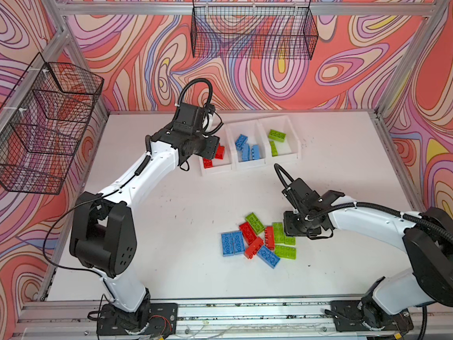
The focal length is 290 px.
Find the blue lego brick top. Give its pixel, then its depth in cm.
(241, 140), 110.6 cm
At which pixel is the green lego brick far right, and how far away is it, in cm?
(274, 135), 113.0 cm
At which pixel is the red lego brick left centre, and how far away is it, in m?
(220, 150), 1.094 m
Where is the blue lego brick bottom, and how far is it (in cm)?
(268, 256), 83.8 cm
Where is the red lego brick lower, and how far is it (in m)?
(250, 252), 0.839 m
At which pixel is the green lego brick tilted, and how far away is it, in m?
(257, 227), 0.894 m
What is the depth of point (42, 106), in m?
0.805
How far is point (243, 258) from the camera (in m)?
0.849
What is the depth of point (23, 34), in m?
0.791
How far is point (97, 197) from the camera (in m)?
0.473
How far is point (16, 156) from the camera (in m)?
0.720
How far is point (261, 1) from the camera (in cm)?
94.3
